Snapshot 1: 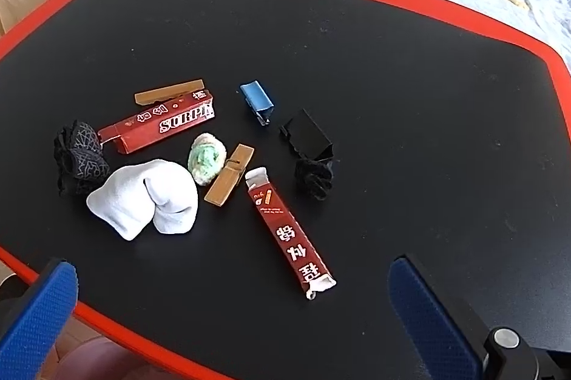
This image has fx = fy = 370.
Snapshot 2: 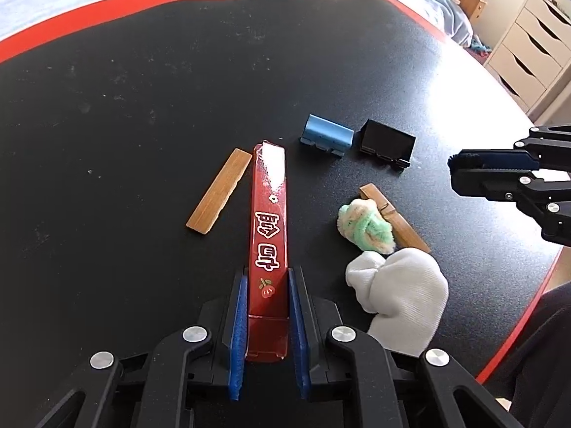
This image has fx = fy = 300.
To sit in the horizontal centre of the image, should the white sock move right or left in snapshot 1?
Right.

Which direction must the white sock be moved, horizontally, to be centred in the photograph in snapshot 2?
Left.

